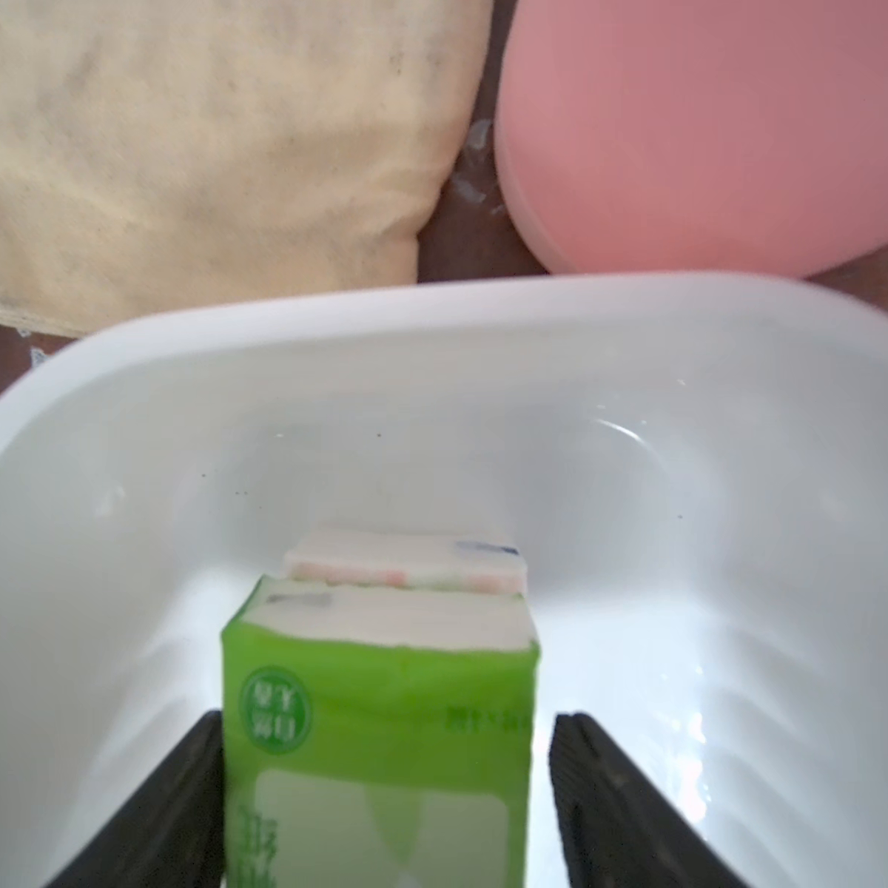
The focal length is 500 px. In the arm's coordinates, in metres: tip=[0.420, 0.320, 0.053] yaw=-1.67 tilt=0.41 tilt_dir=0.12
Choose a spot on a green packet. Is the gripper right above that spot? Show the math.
Green packet: at (377, 686)
Where the gripper would land: (397, 731)
Gap right in the picture ~ -0.001 m
Gap up in the picture ~ 0.022 m
Picture right, in the arm's axes = (cos(yaw), sin(yaw)) = (cos(-1.67), sin(-1.67)) = (-0.099, -0.995)
Picture up, in the arm's axes = (-sin(yaw), cos(yaw)) = (0.995, -0.099)
Move = gap right * picture right + gap up * picture up = -0.001 * (-0.099, -0.995) + 0.022 * (0.995, -0.099) = (0.022, -0.001) m
Target = tip + move = (0.420, 0.320) + (0.022, -0.001) = (0.442, 0.319) m
Distance to move = sqrt(0.022**2 + (-0.001)**2) = 0.022 m
Lined up (within 0.02 m)? 0.022 >= 0.02, so no
